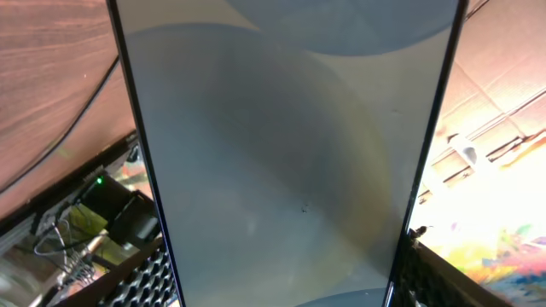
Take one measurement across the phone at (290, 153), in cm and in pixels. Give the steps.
True size ≈ 7.4 cm
Edge pixels: (144, 153), (426, 153)
Apparent size = 426 - 144 = 282 px
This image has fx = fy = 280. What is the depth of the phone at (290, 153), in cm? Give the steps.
Distance = focal length * true size / apparent size = 280 * 7.4 / 282 = 7.3 cm
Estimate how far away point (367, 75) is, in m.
0.07
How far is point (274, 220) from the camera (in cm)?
8.1
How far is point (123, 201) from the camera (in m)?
0.46
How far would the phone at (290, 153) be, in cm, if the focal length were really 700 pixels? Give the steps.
Distance = focal length * true size / apparent size = 700 * 7.4 / 282 = 18.4 cm
